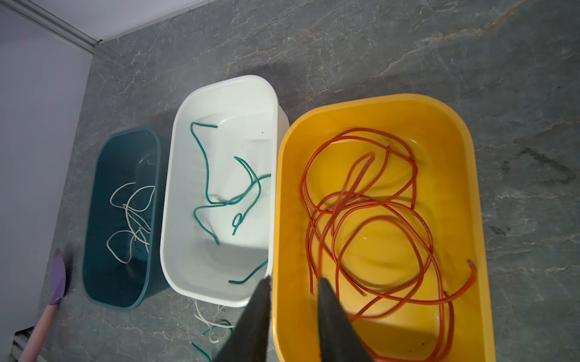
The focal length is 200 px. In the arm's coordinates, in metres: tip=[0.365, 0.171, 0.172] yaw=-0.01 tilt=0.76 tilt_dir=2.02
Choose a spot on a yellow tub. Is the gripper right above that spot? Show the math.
Yellow tub: pixel (415, 117)
Where the gripper would land: (291, 290)
Offset right in the picture ~ 0.078 m
Offset up in the picture ~ 0.116 m
Picture right, in the arm's axes = (cos(yaw), sin(yaw)) = (cos(-0.01), sin(-0.01)) = (1.000, -0.010)
Picture up, in the arm's axes = (-sin(yaw), cos(yaw)) = (0.010, 1.000)
Move = offset right * picture right + offset up * picture up = 0.078 * (1.000, -0.010) + 0.116 * (0.010, 1.000) = (0.079, 0.115) m
Target = tip + move = (0.365, 0.171) + (0.079, 0.115) = (0.444, 0.286) m
Length of the move = sqrt(0.079**2 + 0.115**2) = 0.140 m
Lined up (within 0.02 m)? 0.140 >= 0.02, so no
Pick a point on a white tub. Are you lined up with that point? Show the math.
White tub: pixel (236, 104)
Where the gripper would land: (291, 290)
Offset right in the picture ~ -0.136 m
Offset up in the picture ~ 0.178 m
Picture right, in the arm's axes = (cos(yaw), sin(yaw)) = (cos(-0.01), sin(-0.01)) = (1.000, -0.010)
Picture up, in the arm's axes = (-sin(yaw), cos(yaw)) = (0.010, 1.000)
Move = offset right * picture right + offset up * picture up = -0.136 * (1.000, -0.010) + 0.178 * (0.010, 1.000) = (-0.134, 0.179) m
Target = tip + move = (0.365, 0.171) + (-0.134, 0.179) = (0.231, 0.350) m
Length of the move = sqrt((-0.134)**2 + 0.179**2) = 0.224 m
Lined up (within 0.02 m)? 0.224 >= 0.02, so no
